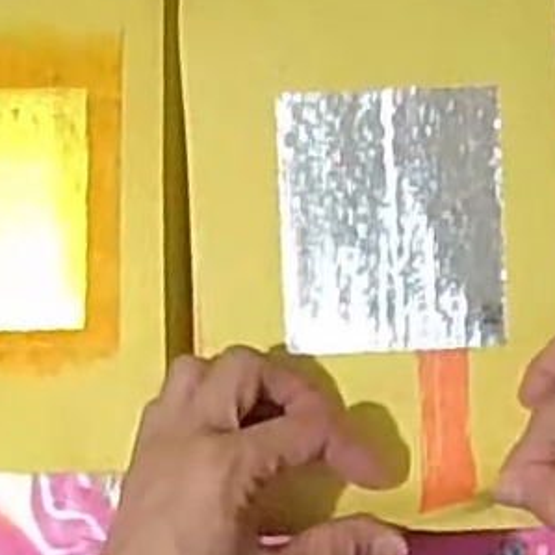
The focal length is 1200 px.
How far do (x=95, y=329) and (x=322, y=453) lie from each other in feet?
0.461

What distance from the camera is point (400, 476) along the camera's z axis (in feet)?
1.535

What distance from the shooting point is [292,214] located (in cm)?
49.0

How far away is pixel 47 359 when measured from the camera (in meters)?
0.534

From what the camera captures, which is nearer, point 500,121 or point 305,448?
point 305,448

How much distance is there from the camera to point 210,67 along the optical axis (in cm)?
49.8

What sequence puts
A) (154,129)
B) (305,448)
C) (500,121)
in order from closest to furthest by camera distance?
(305,448) < (500,121) < (154,129)

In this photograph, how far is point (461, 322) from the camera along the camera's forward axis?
0.478 meters

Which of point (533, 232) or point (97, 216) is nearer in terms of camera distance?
point (533, 232)

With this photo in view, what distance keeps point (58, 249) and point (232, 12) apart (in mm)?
133

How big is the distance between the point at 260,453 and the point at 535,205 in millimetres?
151

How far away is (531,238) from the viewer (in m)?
0.476

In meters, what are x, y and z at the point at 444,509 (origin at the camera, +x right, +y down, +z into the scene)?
(0.064, 0.089, 0.458)

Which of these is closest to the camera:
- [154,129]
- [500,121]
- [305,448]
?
[305,448]

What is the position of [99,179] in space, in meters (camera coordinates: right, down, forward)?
(-0.078, -0.043, 0.538)

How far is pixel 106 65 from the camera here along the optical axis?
0.541 m

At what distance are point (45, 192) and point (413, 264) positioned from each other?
0.561 feet

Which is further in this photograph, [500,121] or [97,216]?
[97,216]

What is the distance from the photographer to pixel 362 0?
49.3 cm

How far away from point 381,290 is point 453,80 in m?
0.091

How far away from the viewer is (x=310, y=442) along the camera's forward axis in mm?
438

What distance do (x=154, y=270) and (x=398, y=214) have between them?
0.113m

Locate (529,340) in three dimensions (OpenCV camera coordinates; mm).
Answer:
(101, 25, 472)
